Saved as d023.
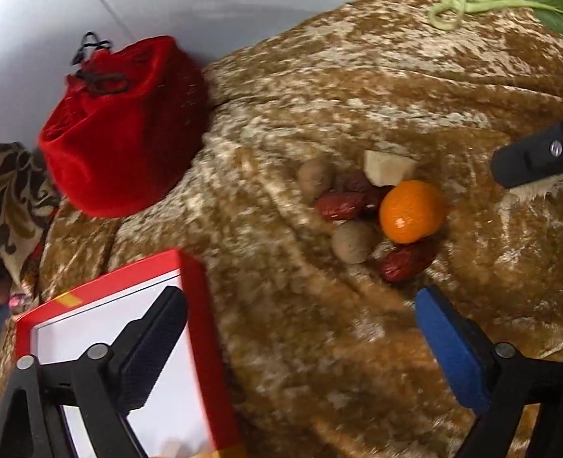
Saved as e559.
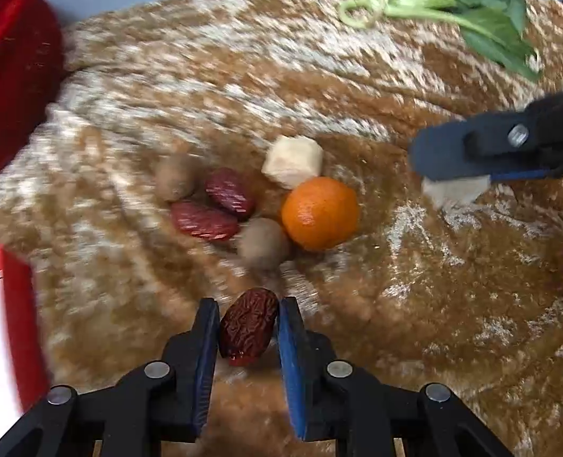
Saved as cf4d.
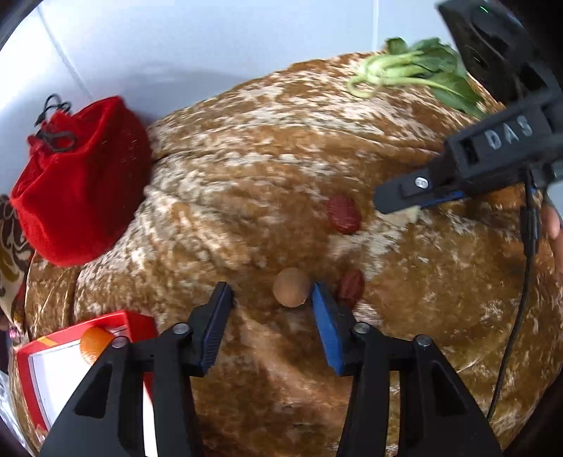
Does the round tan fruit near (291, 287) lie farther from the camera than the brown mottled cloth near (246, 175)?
no

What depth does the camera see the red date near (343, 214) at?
approximately 126 mm

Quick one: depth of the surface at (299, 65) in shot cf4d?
approximately 221 mm

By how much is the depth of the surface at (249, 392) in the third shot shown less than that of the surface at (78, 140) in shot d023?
75 mm

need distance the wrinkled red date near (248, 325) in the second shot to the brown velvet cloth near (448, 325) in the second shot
approximately 102 mm

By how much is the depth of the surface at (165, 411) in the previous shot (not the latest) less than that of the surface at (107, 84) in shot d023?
111 mm

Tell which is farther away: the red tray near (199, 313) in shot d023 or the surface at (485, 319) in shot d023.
the red tray near (199, 313) in shot d023

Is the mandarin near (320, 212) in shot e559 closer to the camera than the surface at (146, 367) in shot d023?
no

